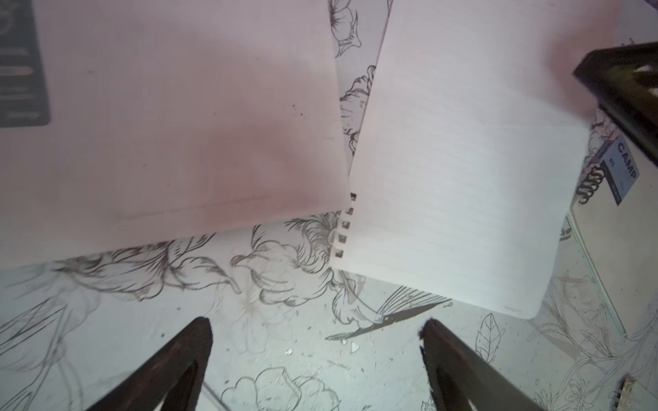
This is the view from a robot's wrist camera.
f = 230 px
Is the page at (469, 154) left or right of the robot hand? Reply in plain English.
With the gripper as reference, the page at (469, 154) sits to the right.
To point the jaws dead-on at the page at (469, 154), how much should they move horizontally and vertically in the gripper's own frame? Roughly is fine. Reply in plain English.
The in-plane displacement from the gripper axis to the page at (469, 154) amounts to 13 cm to the right and 3 cm up.
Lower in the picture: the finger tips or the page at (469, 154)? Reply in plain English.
In the picture, the finger tips appear lower than the page at (469, 154).
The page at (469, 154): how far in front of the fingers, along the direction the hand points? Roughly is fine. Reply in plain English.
Only counting the approach direction, the page at (469, 154) is forward of the fingertip plane by 13 cm.
